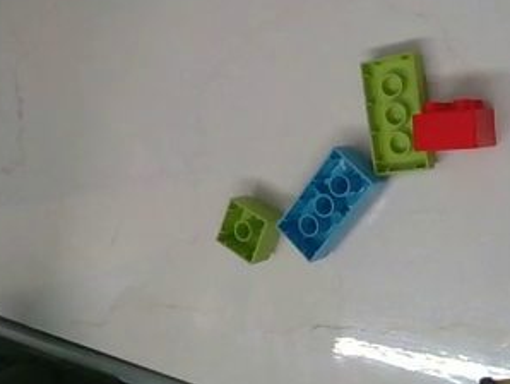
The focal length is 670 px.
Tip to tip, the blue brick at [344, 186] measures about 7 cm.
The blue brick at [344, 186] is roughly 4 cm across.
